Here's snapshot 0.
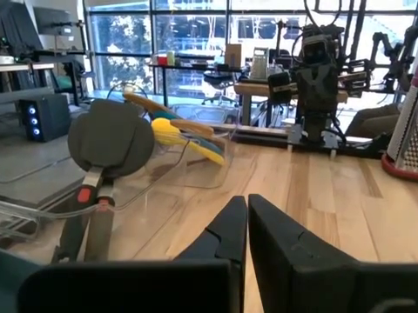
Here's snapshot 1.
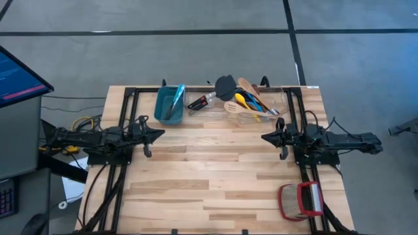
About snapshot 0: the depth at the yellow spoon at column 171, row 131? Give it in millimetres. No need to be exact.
517 mm.
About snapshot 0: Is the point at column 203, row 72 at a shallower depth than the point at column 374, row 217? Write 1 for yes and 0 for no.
0
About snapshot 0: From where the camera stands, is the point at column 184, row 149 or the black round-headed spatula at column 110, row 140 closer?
The black round-headed spatula at column 110, row 140.
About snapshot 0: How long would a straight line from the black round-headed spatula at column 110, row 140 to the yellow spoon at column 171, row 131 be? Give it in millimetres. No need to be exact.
108 mm.
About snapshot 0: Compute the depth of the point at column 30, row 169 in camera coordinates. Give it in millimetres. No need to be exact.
2650 mm.
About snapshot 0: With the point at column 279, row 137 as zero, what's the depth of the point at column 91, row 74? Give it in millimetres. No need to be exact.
4209 mm.
